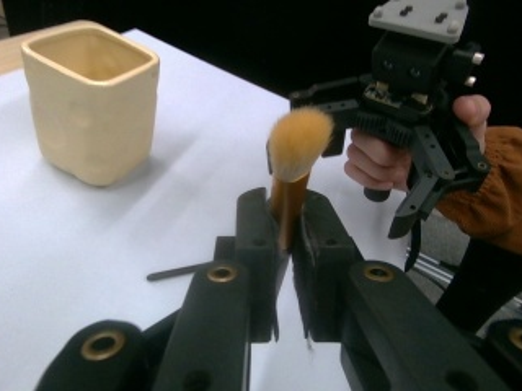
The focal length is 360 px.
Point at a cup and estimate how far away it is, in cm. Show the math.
Position in the image: (92, 69)
Edges: (84, 23), (111, 182)
Size in the image = sqrt((111 - 84)**2 + (182 - 23)**2) = 161 px
True size ~ 13.9 cm
Depth = focal length * true size / size in the image = 360 * 13.9 / 161 = 31.1 cm
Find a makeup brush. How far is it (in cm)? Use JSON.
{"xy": [302, 131], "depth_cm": 7.2}
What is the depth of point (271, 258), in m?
0.077
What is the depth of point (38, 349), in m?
0.220
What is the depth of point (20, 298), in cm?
23.8
